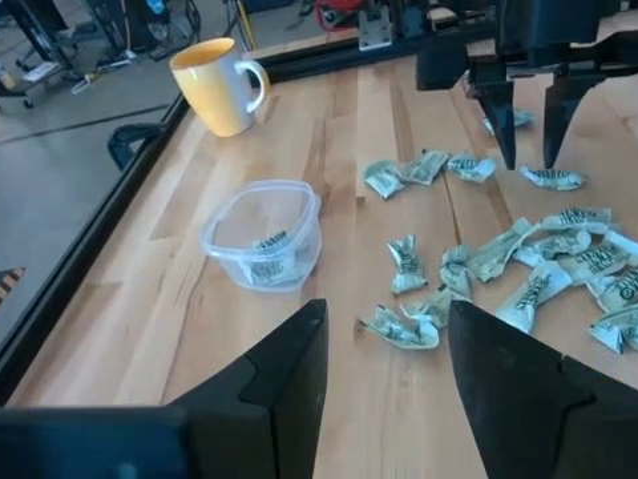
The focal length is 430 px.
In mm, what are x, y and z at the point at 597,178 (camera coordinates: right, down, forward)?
(238, -52, 348)

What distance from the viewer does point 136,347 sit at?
349mm

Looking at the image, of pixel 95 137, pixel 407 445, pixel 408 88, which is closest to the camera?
pixel 407 445

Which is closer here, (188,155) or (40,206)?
(188,155)

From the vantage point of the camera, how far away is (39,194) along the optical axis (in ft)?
8.83

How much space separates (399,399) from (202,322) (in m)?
0.17

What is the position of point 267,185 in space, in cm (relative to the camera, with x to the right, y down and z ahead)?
(-4.2, -4.5, 36.8)

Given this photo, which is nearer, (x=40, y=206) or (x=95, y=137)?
(x=40, y=206)

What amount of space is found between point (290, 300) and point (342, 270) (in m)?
0.05

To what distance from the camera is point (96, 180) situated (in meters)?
2.64

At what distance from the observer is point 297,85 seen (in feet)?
2.13

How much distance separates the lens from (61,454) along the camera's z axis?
0.04m

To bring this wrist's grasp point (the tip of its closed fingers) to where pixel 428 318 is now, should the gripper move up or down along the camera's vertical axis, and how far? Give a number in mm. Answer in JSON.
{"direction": "down", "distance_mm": 30}

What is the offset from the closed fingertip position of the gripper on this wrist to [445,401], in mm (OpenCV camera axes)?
(57, 76, 141)

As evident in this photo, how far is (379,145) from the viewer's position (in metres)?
0.47

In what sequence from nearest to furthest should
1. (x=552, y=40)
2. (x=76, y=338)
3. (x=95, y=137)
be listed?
(x=552, y=40), (x=76, y=338), (x=95, y=137)

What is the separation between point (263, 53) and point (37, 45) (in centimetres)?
423.3

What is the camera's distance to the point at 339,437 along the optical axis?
0.826 ft

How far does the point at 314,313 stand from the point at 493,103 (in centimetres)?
30.8

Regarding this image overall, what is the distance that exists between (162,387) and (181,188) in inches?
10.51

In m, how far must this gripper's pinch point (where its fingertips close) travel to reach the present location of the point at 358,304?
0.21

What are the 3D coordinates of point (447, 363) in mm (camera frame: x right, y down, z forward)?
(82, 79, 266)

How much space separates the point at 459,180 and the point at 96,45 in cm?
480.6

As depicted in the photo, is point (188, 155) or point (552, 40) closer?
point (552, 40)

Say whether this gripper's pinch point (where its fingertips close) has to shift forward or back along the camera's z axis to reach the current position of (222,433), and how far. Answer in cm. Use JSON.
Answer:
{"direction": "back", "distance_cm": 6.7}

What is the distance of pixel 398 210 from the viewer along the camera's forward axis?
38.6cm

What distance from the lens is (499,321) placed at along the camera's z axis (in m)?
0.09
